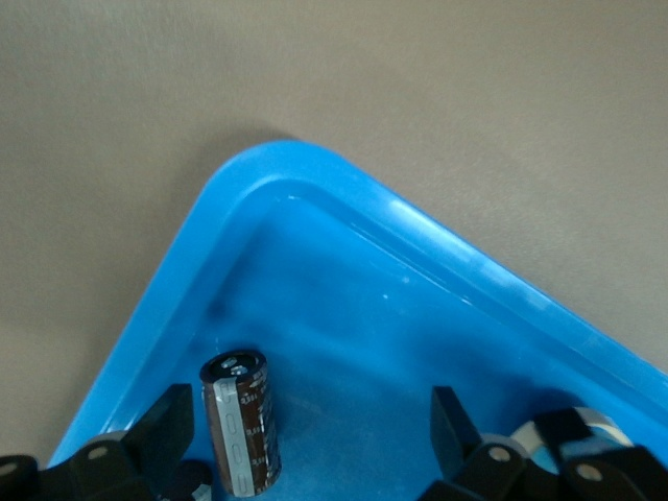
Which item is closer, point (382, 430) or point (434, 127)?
point (434, 127)

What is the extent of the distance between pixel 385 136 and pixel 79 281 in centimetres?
15.1

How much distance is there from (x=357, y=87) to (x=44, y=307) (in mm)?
171

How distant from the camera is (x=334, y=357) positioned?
199 mm

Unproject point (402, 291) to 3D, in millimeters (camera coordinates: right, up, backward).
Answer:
(31, -17, -193)

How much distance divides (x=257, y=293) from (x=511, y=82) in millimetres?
145

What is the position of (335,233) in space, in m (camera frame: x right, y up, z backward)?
(-0.001, 0.010, -0.182)

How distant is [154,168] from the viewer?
0.17 meters

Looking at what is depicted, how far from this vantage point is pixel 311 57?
164mm

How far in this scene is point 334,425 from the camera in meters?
0.21

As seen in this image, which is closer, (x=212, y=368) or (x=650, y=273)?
(x=212, y=368)

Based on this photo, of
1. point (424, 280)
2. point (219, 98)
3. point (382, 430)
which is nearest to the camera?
point (219, 98)

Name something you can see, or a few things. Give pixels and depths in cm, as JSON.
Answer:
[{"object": "dark brown capacitor", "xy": [242, 432], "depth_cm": 17.3}]

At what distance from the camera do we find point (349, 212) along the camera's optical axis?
0.526 feet

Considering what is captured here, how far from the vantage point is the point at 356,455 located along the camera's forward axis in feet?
0.71

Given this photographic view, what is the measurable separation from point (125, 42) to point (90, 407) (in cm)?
14.7

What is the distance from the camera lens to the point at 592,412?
206 mm

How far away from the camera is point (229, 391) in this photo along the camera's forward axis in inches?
6.60
